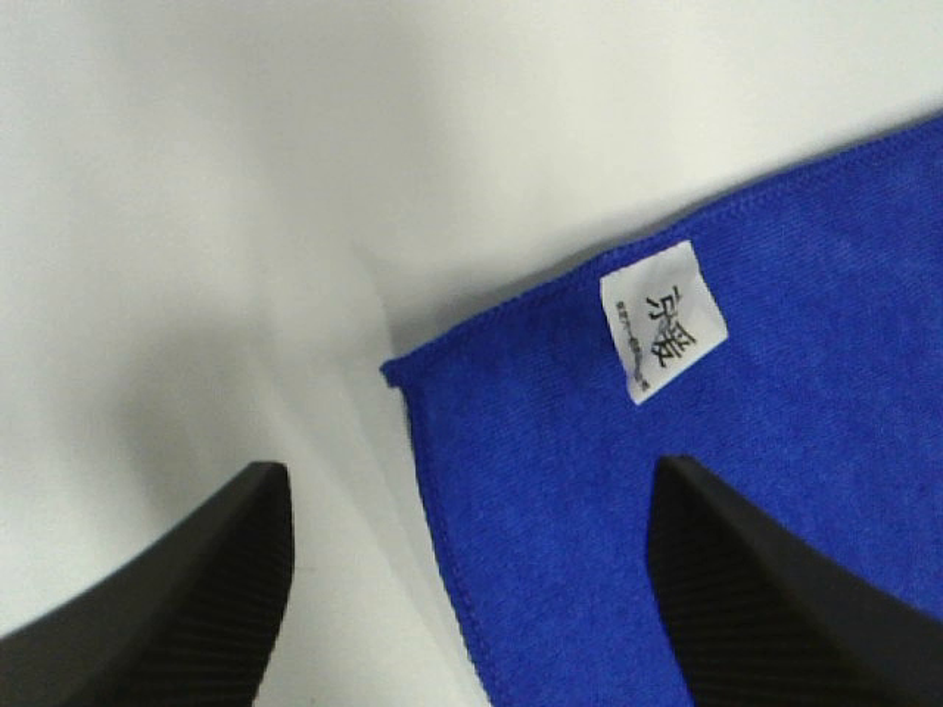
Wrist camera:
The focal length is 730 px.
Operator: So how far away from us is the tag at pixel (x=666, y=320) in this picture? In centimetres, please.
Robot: 17.5cm
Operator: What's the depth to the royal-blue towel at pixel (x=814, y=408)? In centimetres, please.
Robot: 19.0cm
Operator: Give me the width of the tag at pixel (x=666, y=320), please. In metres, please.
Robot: 0.026m
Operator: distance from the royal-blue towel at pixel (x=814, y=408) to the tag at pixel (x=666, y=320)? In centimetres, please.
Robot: 5.1cm
